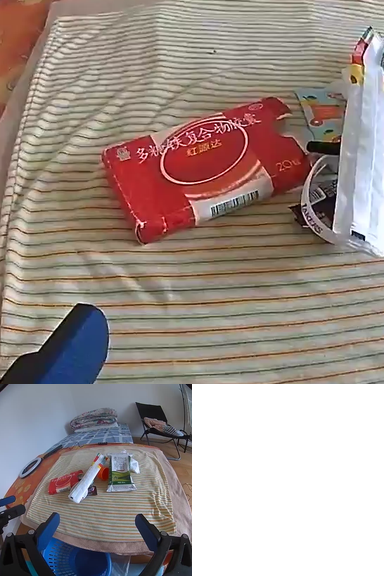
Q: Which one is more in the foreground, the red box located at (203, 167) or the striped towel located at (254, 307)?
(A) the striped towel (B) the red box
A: (A) the striped towel
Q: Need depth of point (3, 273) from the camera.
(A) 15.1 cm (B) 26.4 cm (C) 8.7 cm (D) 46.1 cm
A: (B) 26.4 cm
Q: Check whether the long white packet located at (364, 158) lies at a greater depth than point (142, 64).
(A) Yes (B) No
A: (B) No
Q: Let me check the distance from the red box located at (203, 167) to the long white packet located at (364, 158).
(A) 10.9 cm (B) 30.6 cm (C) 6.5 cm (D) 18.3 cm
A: (A) 10.9 cm
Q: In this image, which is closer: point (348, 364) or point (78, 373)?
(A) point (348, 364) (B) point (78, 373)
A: (B) point (78, 373)
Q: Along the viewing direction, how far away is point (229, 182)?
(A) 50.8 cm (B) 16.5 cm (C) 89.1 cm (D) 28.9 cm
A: (D) 28.9 cm
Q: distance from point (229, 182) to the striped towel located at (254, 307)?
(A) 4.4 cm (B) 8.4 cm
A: (B) 8.4 cm
